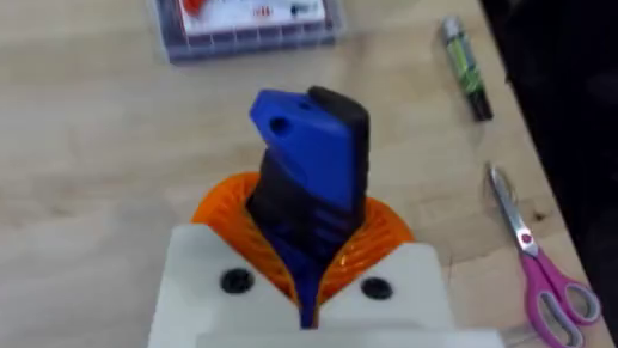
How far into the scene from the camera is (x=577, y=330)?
0.46 m

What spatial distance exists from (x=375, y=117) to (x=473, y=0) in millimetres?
237

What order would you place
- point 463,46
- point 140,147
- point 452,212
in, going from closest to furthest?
point 140,147 < point 452,212 < point 463,46

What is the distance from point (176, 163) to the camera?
444 mm

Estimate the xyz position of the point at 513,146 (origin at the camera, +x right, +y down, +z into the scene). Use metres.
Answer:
(0.246, -0.033, 0.531)

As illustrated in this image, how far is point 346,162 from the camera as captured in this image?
0.16 m

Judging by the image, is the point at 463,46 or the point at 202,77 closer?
the point at 202,77

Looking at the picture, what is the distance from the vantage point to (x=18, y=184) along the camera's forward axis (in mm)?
408

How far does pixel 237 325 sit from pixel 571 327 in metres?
0.47

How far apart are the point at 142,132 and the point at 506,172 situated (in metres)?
0.41

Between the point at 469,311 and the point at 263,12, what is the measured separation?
0.38 metres

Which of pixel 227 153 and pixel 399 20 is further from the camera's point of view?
pixel 399 20

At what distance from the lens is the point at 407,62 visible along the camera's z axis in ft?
1.76

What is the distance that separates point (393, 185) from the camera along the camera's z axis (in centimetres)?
48.6

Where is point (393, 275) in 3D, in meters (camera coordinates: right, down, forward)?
(0.027, 0.032, 0.139)

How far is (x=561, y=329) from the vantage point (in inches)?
18.43

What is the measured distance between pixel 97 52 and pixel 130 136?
0.341 feet

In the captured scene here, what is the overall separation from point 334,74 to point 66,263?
34.0 centimetres

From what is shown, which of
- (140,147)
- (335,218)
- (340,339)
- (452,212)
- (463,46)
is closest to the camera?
(340,339)

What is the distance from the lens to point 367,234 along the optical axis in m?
0.16

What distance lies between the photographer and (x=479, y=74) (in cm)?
53.6

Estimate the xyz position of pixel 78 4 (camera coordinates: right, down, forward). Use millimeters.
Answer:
(-252, -186, 469)

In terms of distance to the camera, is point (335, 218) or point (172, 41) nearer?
point (335, 218)
